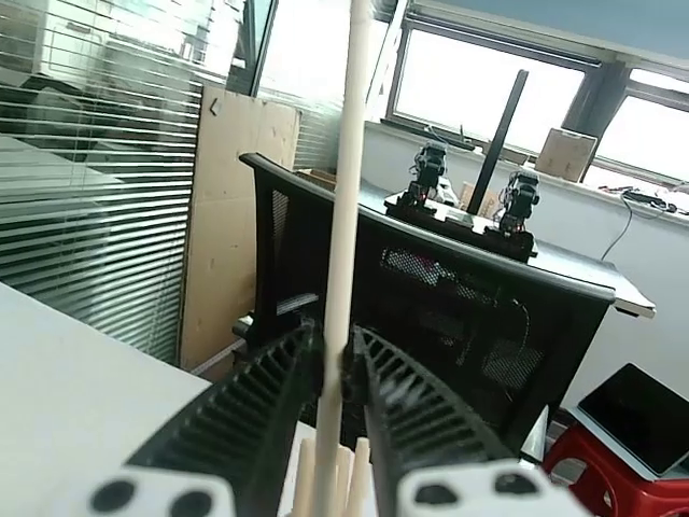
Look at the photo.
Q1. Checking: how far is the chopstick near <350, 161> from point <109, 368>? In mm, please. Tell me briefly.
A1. Just about 381 mm.

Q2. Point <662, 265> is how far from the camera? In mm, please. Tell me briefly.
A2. The depth is 1998 mm.

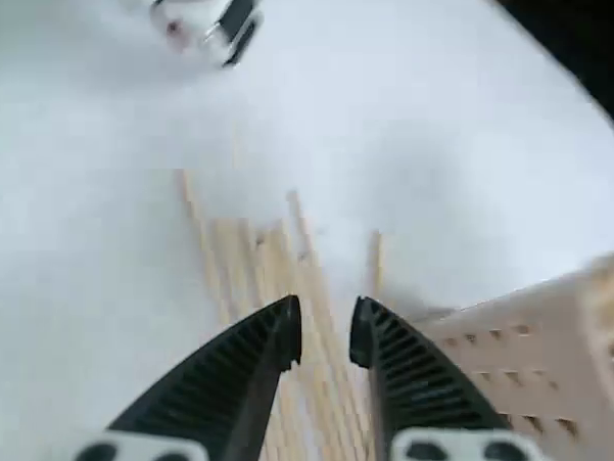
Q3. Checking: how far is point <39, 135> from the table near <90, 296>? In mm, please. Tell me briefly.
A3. Just about 103 mm.

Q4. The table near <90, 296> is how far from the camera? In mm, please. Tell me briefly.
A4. The depth is 251 mm.

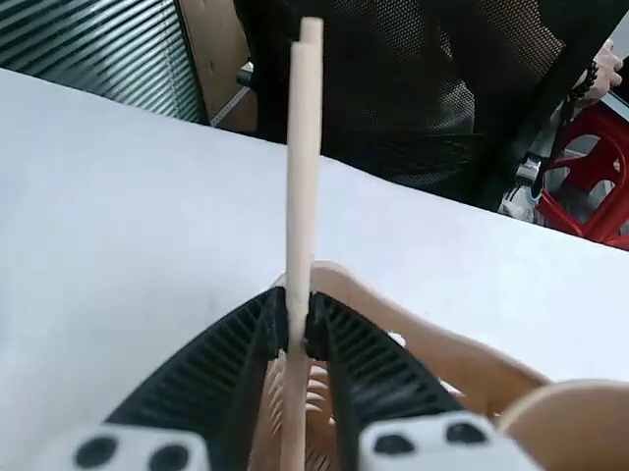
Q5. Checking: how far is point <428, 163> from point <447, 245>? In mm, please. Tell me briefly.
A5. Just about 309 mm.

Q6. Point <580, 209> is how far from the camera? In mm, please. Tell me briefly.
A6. The depth is 1372 mm.

